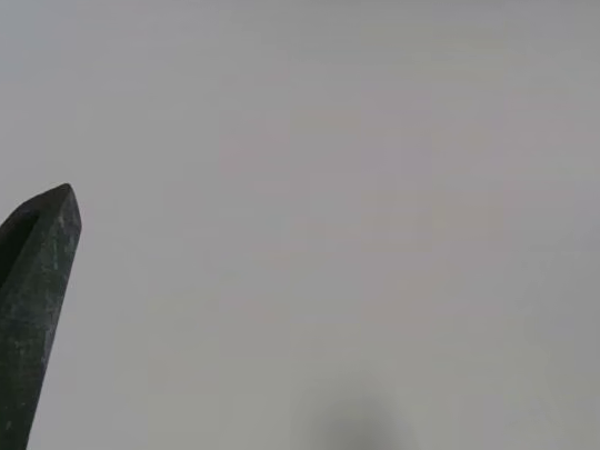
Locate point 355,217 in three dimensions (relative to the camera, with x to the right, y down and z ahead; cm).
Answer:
(2.0, -0.3, 26.4)

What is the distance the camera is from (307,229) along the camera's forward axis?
0.261 metres

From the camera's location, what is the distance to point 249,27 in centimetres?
37.5

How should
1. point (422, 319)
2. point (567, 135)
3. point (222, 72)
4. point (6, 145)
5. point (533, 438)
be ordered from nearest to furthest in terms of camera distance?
1. point (533, 438)
2. point (422, 319)
3. point (567, 135)
4. point (6, 145)
5. point (222, 72)

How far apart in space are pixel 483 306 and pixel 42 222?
15.7 cm

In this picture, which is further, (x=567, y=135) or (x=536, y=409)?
(x=567, y=135)

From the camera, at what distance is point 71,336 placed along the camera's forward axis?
231mm

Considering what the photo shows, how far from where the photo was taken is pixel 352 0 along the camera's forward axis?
0.391 m

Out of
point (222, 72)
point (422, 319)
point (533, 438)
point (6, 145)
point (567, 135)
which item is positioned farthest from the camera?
point (222, 72)

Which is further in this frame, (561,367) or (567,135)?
(567,135)

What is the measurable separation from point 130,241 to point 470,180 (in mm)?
130

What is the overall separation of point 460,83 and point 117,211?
0.161 meters

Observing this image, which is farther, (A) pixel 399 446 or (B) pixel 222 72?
(B) pixel 222 72

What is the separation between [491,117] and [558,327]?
4.40 inches

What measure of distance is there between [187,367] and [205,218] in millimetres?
68

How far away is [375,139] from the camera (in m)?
0.298

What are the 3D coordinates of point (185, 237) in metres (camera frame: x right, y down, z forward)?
(-0.042, 0.005, 0.262)

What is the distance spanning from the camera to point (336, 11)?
38.3 cm

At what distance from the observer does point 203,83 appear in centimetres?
33.8

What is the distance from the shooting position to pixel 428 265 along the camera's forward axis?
24.4 centimetres

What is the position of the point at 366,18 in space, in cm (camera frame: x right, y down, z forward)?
(3.4, -10.8, 37.5)

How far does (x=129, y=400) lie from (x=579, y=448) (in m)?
0.127

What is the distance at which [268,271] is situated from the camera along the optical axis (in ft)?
0.807
